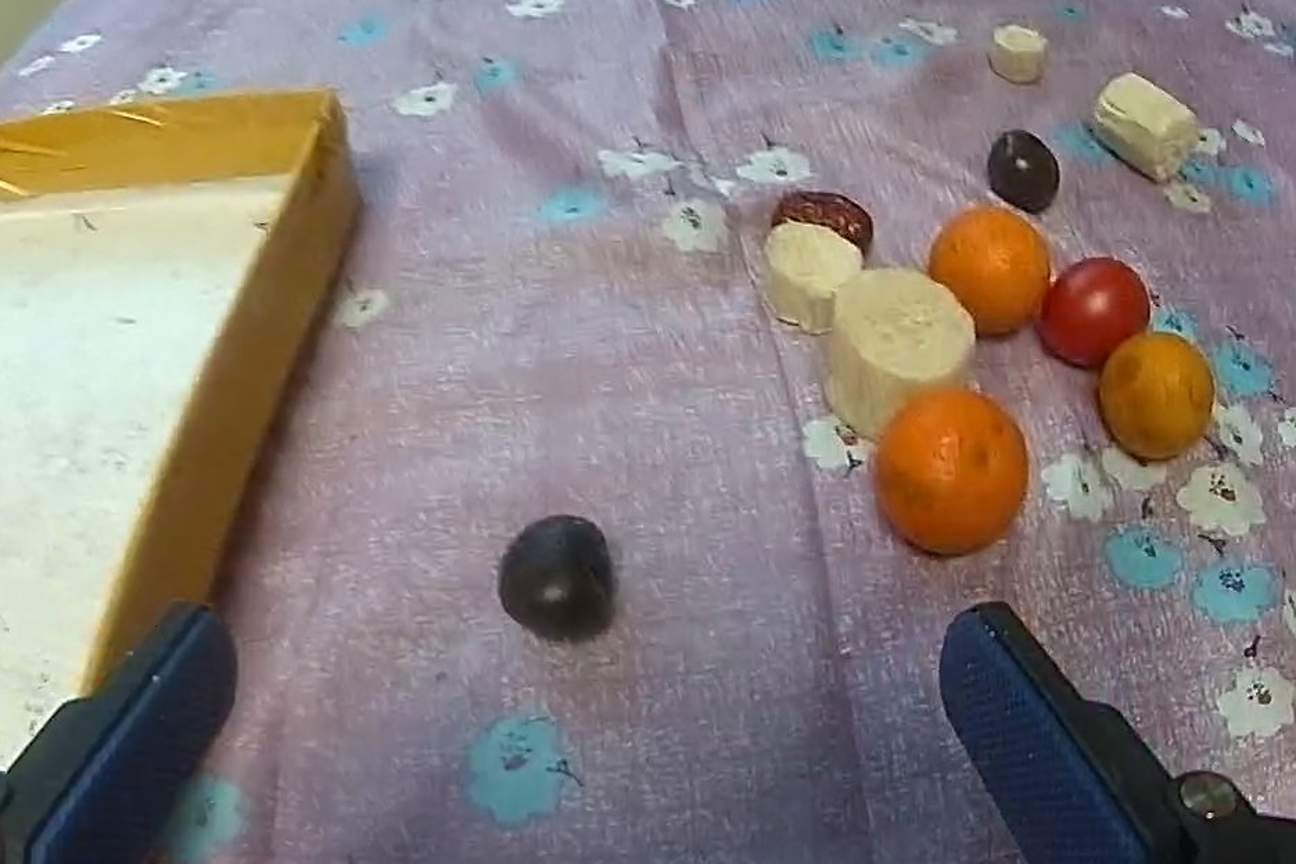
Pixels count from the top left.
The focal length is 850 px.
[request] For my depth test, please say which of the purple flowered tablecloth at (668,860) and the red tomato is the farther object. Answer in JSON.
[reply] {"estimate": "red tomato"}
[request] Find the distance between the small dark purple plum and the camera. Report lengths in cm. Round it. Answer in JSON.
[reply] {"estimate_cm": 17}
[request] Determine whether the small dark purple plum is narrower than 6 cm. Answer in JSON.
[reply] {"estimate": true}
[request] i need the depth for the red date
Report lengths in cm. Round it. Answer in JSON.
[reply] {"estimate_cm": 24}
